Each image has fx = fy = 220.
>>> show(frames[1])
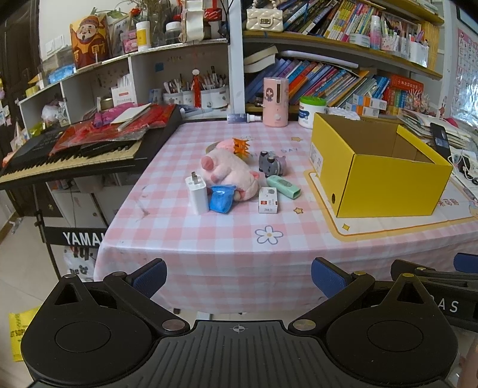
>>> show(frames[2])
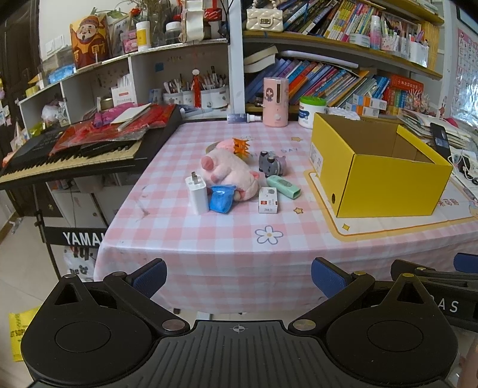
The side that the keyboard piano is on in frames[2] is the left.
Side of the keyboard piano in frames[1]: left.
